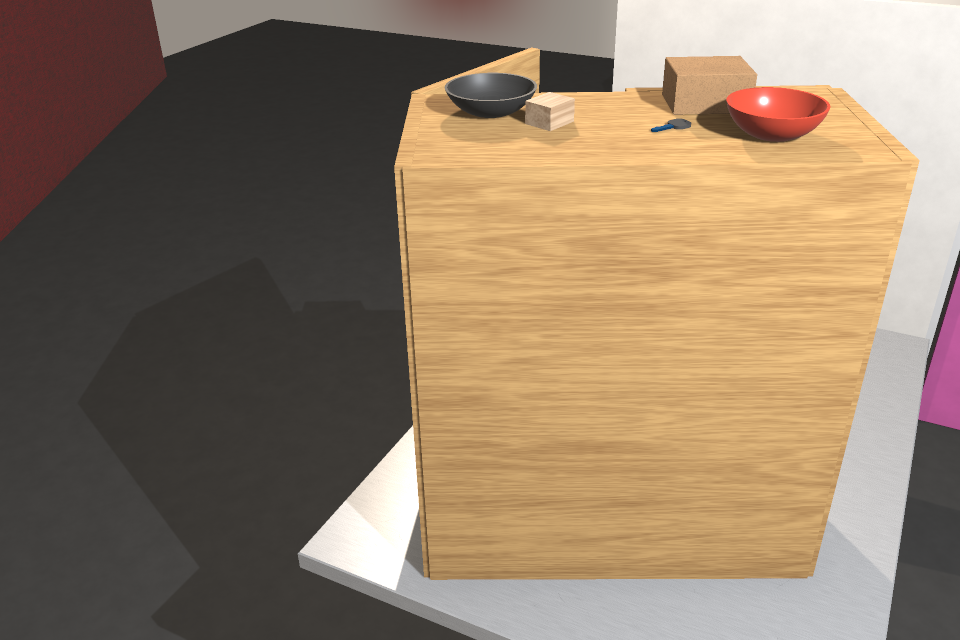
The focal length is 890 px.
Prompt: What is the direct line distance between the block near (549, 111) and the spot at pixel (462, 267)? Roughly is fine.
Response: 186 mm

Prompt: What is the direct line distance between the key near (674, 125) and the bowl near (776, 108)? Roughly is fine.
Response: 111 mm

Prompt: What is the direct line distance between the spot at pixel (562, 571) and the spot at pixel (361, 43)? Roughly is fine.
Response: 5966 mm

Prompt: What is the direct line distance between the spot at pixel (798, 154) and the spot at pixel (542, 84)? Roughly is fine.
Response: 4945 mm

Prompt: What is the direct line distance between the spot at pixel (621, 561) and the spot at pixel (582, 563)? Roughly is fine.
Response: 49 mm

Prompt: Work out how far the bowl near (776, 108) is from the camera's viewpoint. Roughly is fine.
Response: 941 mm

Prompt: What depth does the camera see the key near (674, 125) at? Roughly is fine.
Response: 934 mm

